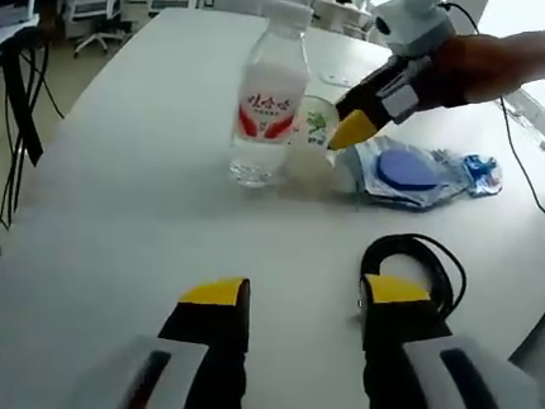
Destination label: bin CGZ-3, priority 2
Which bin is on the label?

Bin CGZ-3

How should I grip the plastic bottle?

Grip it gently around the middle so the thin plastic isn't crushed.

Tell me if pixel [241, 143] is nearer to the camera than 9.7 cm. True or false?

False

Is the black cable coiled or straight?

The black cable is coiled into a loop.

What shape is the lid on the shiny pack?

The lid is a rounded oval.

